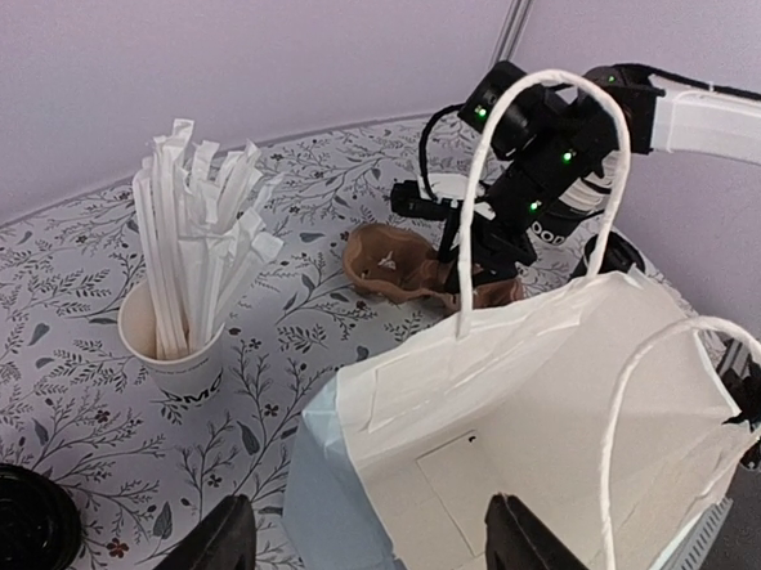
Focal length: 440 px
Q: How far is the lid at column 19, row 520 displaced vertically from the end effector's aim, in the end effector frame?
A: Target offset 15.7 cm down.
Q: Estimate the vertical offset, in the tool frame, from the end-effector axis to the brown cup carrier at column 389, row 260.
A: It's 10.0 cm down in the gripper's frame.
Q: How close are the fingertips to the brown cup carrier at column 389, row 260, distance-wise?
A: It's 44.2 cm.
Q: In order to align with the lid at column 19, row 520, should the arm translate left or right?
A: From what I can see, left.
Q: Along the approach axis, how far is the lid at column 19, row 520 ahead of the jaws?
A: Roughly 6.6 cm.
